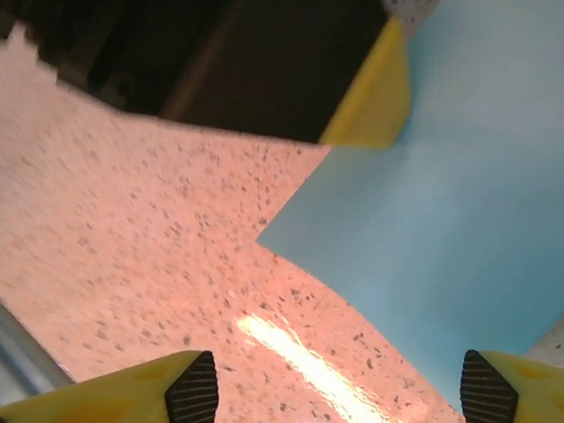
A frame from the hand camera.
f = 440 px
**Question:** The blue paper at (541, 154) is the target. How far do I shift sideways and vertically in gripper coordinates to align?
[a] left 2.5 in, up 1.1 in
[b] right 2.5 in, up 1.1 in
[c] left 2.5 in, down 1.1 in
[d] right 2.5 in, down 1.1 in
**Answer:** [b] right 2.5 in, up 1.1 in

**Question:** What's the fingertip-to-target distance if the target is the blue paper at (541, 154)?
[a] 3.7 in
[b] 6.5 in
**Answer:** [a] 3.7 in

